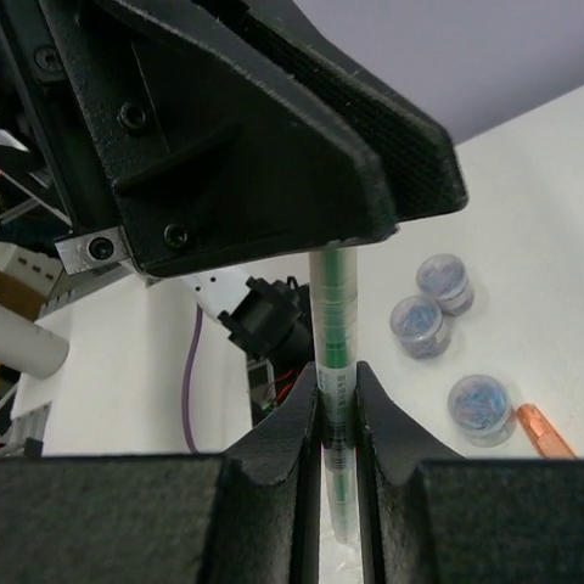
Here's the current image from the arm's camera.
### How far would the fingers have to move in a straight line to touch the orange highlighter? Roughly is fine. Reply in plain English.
About 15in straight-line.

